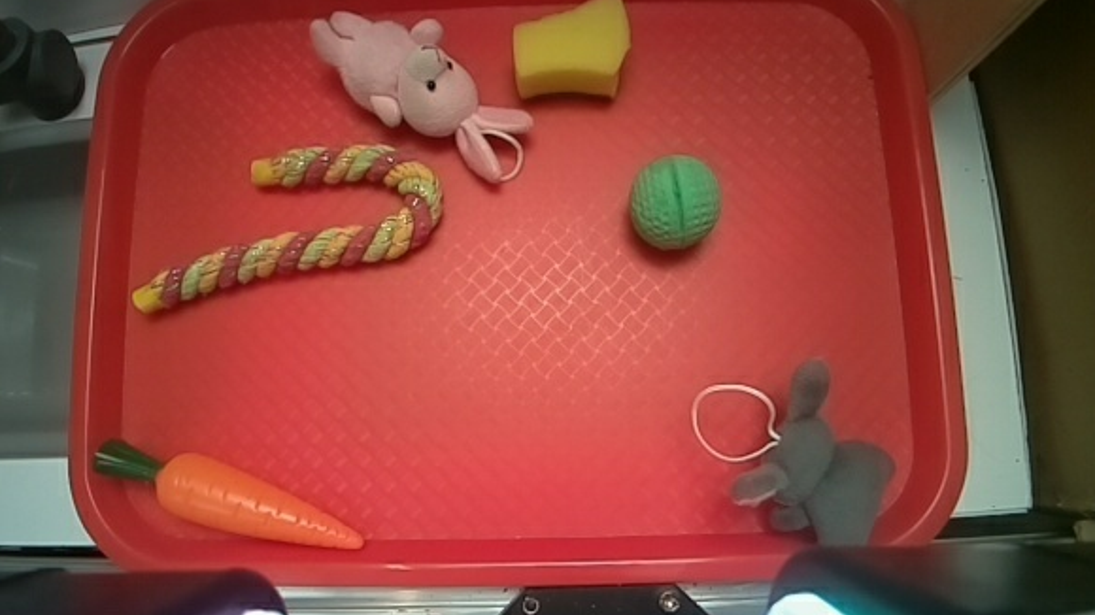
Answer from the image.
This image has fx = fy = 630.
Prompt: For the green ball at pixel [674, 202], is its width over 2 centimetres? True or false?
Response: True

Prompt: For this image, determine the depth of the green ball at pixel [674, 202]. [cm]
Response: 27.0 centimetres

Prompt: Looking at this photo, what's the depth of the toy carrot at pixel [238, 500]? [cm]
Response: 28.1 centimetres

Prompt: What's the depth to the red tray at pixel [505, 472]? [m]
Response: 0.294 metres

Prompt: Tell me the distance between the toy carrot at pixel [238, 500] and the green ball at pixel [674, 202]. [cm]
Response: 23.7 centimetres

